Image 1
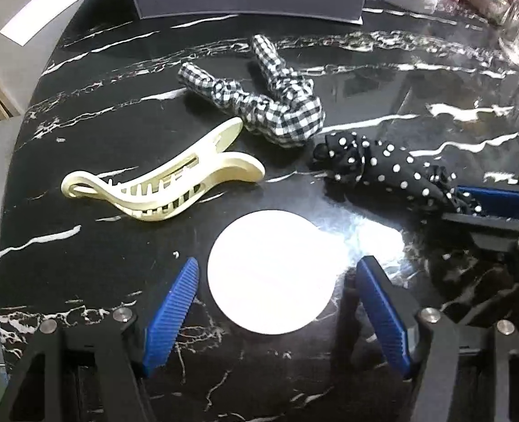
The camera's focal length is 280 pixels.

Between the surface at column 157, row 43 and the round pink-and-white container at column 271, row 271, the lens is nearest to the round pink-and-white container at column 271, row 271.
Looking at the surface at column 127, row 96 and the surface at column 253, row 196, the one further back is the surface at column 127, row 96.
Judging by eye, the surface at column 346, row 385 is 10.6 cm from the camera.
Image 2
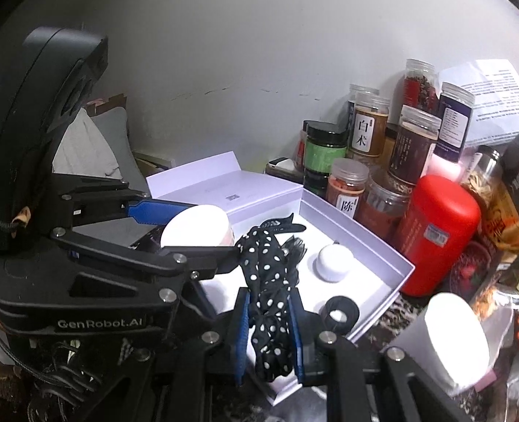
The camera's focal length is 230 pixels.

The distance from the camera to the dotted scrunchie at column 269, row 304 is 10.0 cm.
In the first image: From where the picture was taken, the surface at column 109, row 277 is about 12.7 cm away.
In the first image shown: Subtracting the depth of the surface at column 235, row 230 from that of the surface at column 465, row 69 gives 7.6 cm.
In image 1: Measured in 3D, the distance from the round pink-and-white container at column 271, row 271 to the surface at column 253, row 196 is 4.8 cm.
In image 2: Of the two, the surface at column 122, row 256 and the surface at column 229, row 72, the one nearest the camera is the surface at column 122, row 256.
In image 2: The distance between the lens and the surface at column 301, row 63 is 42.3 cm.
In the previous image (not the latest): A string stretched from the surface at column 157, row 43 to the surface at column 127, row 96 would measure 6.8 cm.
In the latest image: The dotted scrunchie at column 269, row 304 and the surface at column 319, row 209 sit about 27.8 cm from each other.
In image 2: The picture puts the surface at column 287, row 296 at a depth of 10.1 cm.
